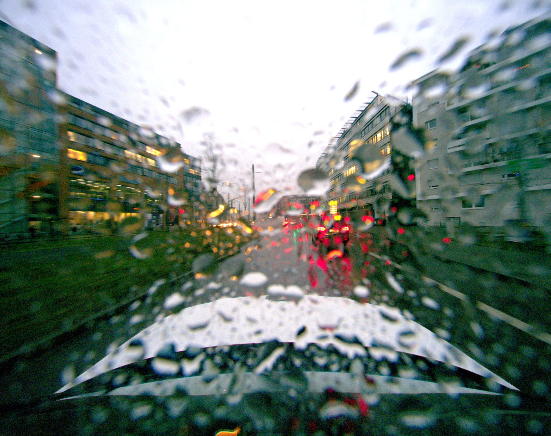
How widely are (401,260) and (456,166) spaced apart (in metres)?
28.2

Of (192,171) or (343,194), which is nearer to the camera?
(192,171)

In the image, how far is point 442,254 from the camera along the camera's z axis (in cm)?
795

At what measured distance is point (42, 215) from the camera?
1234 inches

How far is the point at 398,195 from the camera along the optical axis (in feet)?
111

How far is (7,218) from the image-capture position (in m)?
29.0

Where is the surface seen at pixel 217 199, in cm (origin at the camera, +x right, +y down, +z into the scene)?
(-318, -86, 1063)

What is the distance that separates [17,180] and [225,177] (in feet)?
131

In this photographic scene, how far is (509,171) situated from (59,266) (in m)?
17.5

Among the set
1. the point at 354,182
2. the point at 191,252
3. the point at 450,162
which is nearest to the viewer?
the point at 191,252

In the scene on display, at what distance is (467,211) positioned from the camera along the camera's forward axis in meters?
26.3

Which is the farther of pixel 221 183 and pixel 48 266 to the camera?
pixel 221 183

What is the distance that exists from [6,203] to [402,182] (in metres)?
60.0

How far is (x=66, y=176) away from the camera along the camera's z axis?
36.6m

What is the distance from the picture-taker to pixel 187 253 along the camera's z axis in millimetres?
9305

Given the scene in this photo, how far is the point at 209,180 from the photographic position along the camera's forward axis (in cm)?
1031

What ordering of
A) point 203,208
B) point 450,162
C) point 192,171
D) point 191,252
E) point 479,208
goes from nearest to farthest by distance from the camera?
point 191,252 < point 192,171 < point 479,208 < point 450,162 < point 203,208

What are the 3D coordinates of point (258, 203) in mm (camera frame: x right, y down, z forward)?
(-3361, -2116, 33475)

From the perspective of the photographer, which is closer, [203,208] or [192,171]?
[192,171]

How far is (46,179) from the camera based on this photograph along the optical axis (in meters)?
31.7

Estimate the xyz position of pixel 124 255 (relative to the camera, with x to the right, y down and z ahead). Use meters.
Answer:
(-6.88, 1.71, 9.15)

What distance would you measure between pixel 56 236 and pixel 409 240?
4618cm

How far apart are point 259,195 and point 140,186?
3576 cm
